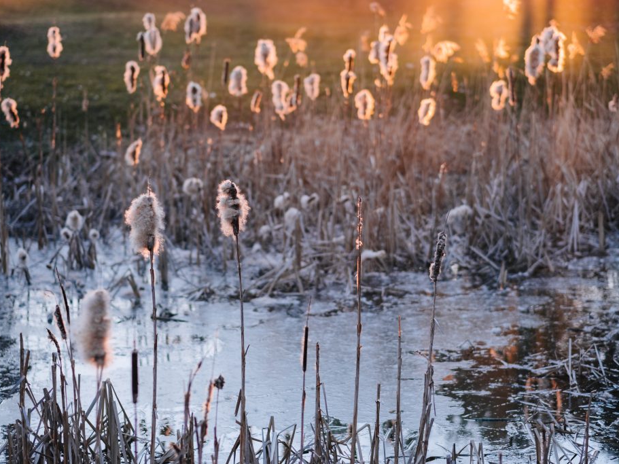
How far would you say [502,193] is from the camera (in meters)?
4.98

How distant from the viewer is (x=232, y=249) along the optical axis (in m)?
4.86

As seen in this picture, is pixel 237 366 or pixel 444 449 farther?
pixel 237 366

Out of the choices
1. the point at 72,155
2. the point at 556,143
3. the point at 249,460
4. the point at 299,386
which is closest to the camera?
the point at 249,460

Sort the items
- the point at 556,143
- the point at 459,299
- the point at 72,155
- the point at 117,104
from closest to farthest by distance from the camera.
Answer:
the point at 459,299
the point at 556,143
the point at 72,155
the point at 117,104

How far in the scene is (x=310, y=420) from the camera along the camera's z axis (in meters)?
2.59

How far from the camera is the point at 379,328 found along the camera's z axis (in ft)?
11.9

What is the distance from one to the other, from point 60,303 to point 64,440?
2.32 m

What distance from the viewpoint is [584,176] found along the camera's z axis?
5335 millimetres

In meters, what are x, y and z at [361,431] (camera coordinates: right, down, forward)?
(0.16, 0.60, 2.61)

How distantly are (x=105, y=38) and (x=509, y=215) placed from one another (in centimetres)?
1125

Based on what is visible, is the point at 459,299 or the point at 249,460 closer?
the point at 249,460

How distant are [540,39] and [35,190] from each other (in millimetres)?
3172

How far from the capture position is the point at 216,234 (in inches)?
197

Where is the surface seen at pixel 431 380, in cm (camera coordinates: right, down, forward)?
(28, 35, 200)

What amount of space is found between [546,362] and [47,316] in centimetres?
216

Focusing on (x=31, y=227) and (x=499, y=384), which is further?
(x=31, y=227)

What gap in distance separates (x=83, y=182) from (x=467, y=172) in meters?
2.50

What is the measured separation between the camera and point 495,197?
4961 mm

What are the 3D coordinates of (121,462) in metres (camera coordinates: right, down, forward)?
(-0.50, 0.61, 2.30)

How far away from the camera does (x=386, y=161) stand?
5.24 m

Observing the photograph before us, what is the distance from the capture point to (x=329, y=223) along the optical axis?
203 inches

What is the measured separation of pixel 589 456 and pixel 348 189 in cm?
323
